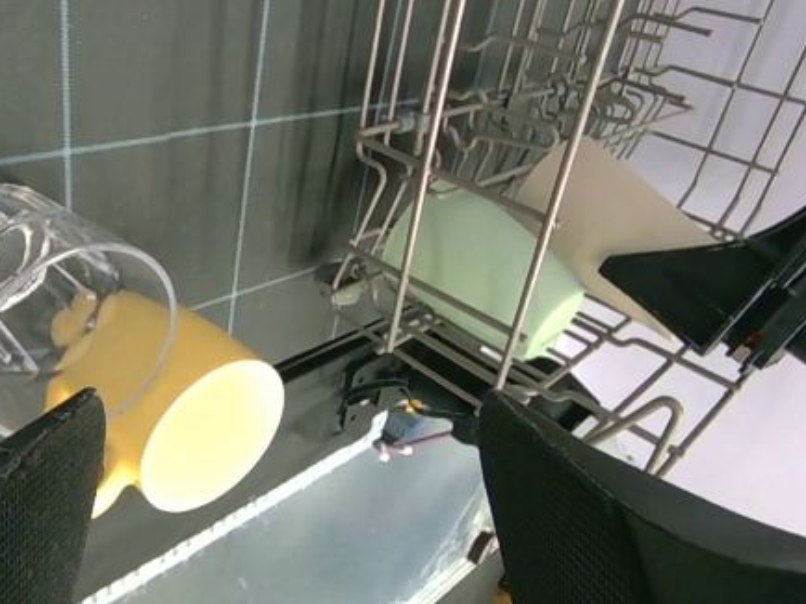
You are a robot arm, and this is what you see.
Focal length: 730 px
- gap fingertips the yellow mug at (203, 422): 17.8 centimeters
